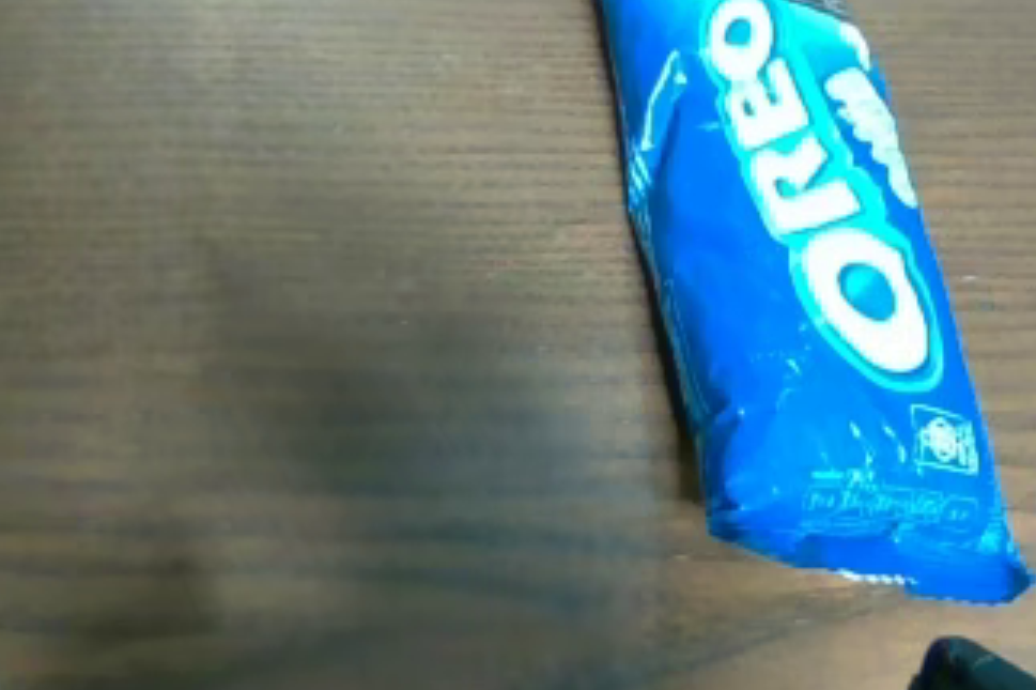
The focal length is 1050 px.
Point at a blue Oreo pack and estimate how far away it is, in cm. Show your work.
Pixel: (803, 296)
Edges: (637, 233), (902, 154)
Apparent span = √((902 - 637)² + (233 - 154)²) = 277 px
Actual span ≈ 5.2 cm
Depth = focal length · actual span / apparent span = 1050 · 5.2 / 277 = 19.7 cm
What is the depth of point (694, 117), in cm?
20.7
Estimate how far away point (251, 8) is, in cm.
24.0
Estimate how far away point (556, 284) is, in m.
0.211
